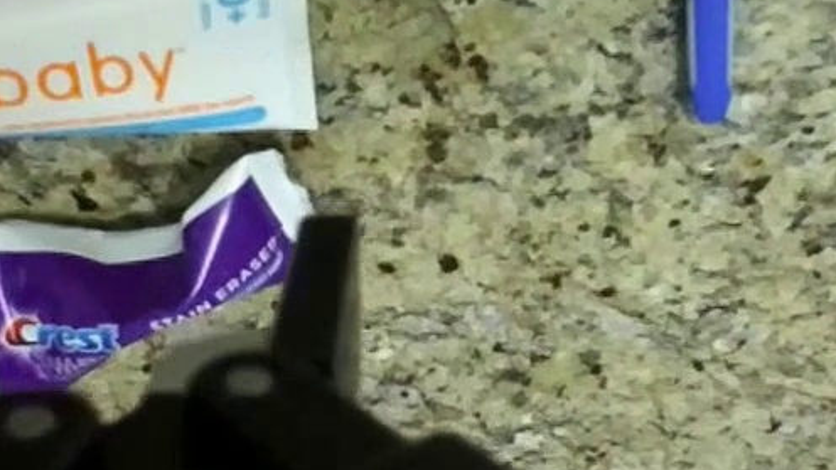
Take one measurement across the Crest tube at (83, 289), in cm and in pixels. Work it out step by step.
Actual span ≈ 3.8 cm
Endpoints: (66, 226), (104, 364)
Apparent span = sqrt((104 - 66)^2 + (364 - 226)^2) = 143 px
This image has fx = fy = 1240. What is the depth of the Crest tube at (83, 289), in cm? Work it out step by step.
Depth = focal length * actual span / apparent span = 1240 * 3.8 / 143 = 33.0 cm
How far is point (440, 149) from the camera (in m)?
0.324
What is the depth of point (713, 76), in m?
0.298
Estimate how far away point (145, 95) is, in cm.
28.9
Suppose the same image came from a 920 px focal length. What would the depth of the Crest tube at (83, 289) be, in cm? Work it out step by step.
Depth = focal length * actual span / apparent span = 920 * 3.8 / 143 = 24.4 cm
